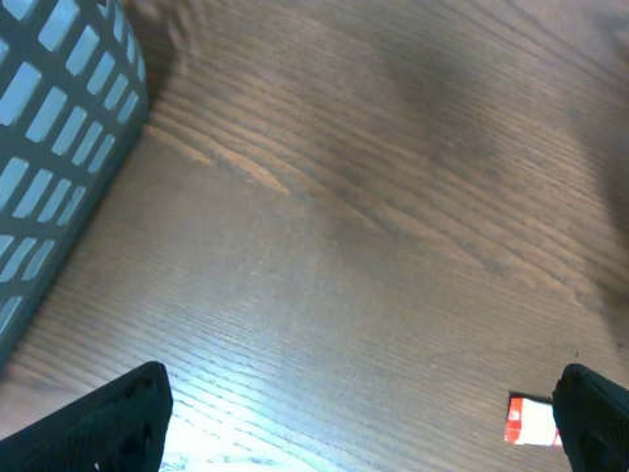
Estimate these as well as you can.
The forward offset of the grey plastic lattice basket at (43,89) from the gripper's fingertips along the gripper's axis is 0.133 m.
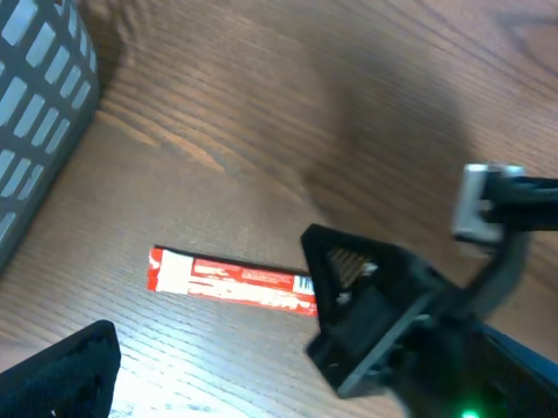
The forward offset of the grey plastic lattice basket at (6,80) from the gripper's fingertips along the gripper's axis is 0.133 m.
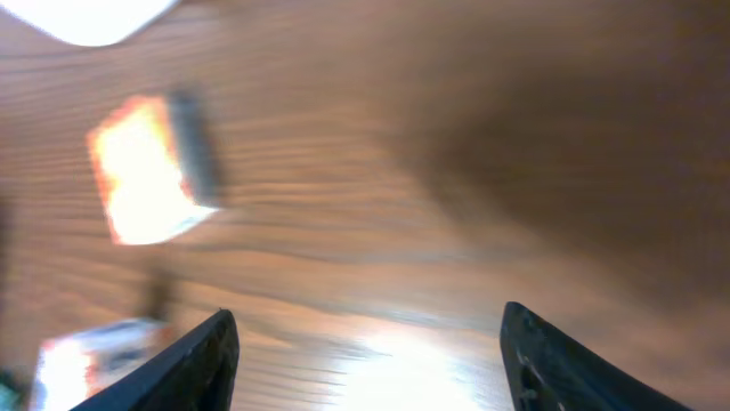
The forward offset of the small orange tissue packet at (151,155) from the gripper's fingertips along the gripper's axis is 0.127 m.
